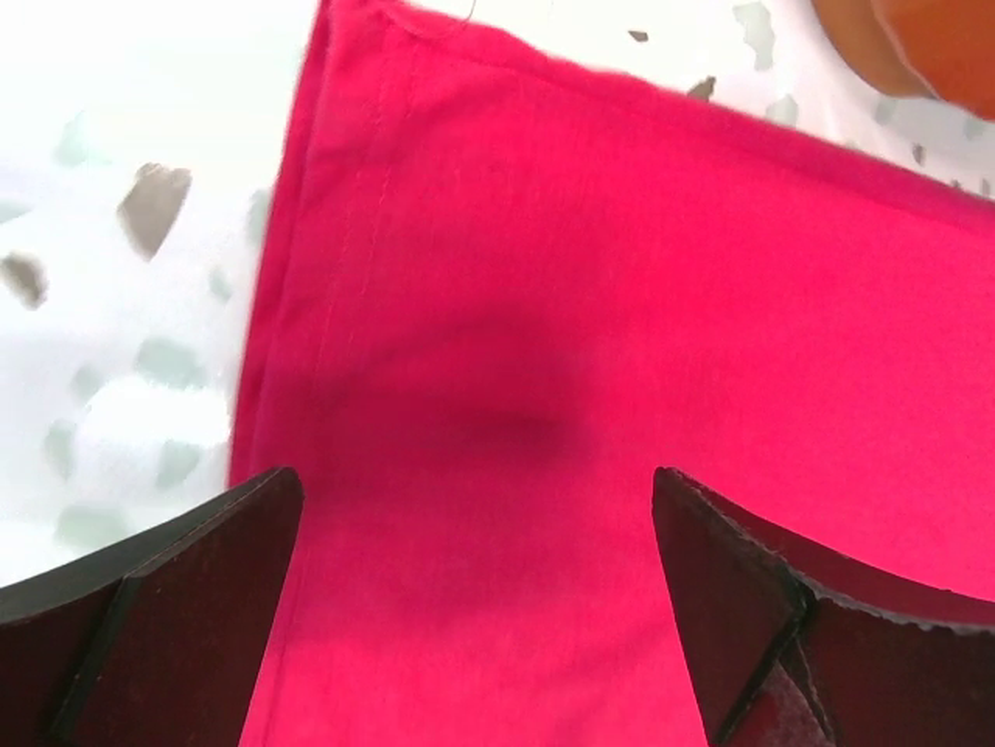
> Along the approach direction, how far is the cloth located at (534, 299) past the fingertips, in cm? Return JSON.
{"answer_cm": 4.8}
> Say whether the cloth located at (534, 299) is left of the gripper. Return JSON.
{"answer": false}
